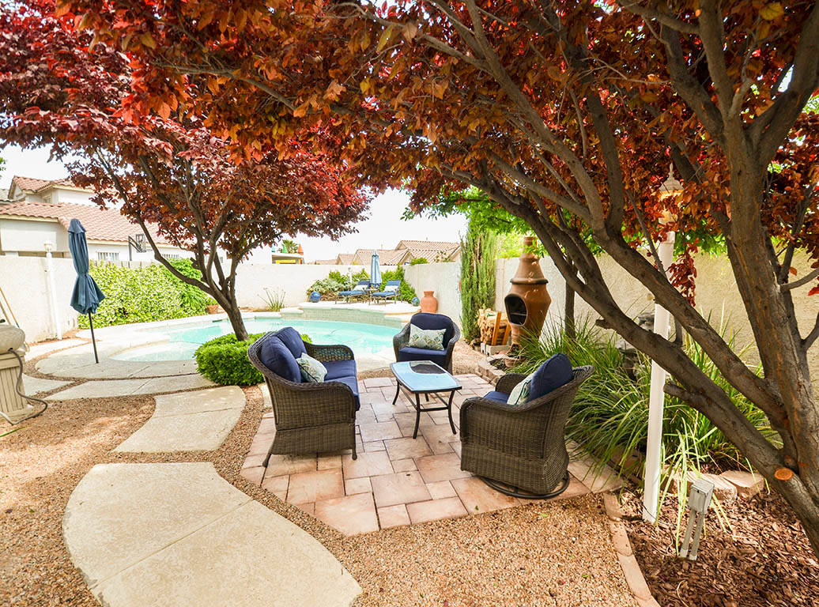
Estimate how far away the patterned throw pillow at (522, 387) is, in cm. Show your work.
Opposite edges: (532, 373), (516, 405)
Real span ≈ 27.0 cm
Span in pixels = √((532 - 516)² + (405 - 373)²) = 36 px
Focal length ≈ 360 px
Depth = focal length · real span / span in pixels = 360 · 27.0 / 36 = 270.0 cm
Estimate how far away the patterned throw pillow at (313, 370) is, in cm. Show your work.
Opposite edges: (299, 369), (326, 369)
Real span ≈ 24.9 cm
Span in pixels = 326 - 299 = 27 px
Depth = focal length · real span / span in pixels = 360 · 24.9 / 27 = 332.0 cm
